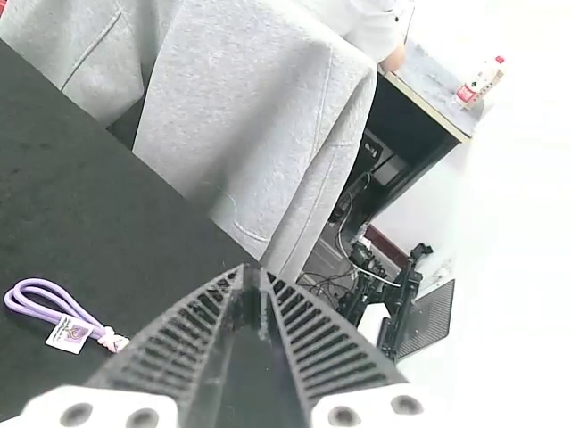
<question>Which is closer to where the photo was taken from, the spot at 166,242 or the spot at 28,382?</question>
<answer>The spot at 28,382</answer>
<question>What's the camera's distance to the spot at 237,406, in m?</question>
<answer>0.390 m</answer>
<question>How far does the camera sit from the spot at 361,380, in m?</question>
<answer>0.085 m</answer>
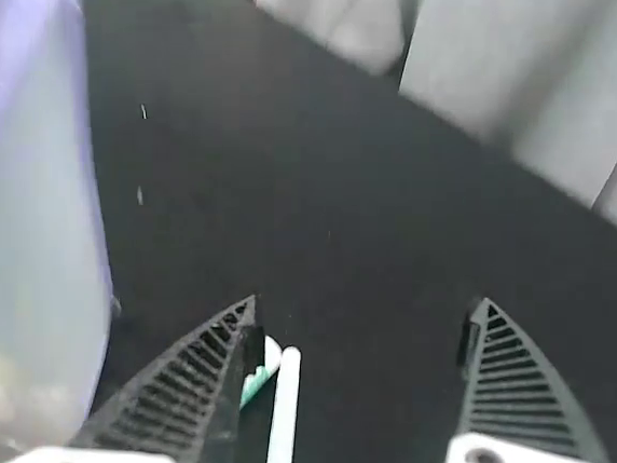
<question>Which is closer to where the photo was taken from, the spot at 156,319 or the spot at 405,274?</question>
<answer>The spot at 156,319</answer>
<question>What's the camera's distance to the spot at 165,232, in m?</question>
<answer>0.334 m</answer>
<question>How far does the camera sit from the spot at 111,39, in m?</question>
<answer>0.469 m</answer>
